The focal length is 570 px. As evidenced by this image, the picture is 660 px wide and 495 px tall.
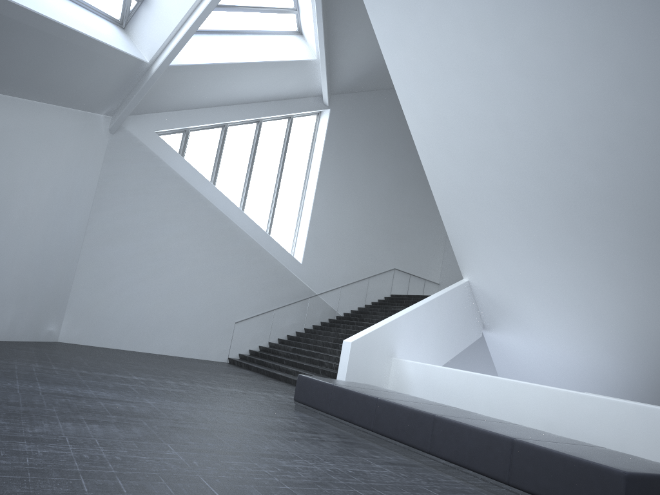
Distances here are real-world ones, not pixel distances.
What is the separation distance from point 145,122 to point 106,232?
3.28 m

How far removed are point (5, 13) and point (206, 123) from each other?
27.7 feet

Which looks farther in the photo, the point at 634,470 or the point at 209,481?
the point at 634,470

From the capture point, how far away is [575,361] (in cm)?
1495

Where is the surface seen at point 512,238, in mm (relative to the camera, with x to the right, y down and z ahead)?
(4358, -208, 13631)

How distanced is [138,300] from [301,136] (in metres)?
8.64

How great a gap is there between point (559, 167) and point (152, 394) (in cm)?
816

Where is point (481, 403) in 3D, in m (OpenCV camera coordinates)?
(2.89, 2.98, 10.93)

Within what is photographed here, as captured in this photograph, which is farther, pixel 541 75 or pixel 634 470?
pixel 541 75

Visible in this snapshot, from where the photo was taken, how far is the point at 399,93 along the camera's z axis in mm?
13583

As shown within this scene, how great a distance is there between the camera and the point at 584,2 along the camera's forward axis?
8.15 m

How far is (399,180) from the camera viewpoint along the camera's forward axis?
2411 cm

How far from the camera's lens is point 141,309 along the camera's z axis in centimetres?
1590

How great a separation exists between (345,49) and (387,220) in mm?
7543

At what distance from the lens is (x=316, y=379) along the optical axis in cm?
897

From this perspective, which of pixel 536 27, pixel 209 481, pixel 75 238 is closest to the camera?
pixel 209 481

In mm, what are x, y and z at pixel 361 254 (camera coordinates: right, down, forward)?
(1252, 266, 22433)

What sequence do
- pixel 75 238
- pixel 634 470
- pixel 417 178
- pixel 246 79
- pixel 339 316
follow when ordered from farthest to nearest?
1. pixel 417 178
2. pixel 339 316
3. pixel 246 79
4. pixel 75 238
5. pixel 634 470

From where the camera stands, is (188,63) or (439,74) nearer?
(439,74)

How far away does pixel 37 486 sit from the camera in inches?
136

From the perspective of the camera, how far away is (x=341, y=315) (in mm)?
21624

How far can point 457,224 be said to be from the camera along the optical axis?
15415mm

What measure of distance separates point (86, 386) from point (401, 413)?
4.28 m
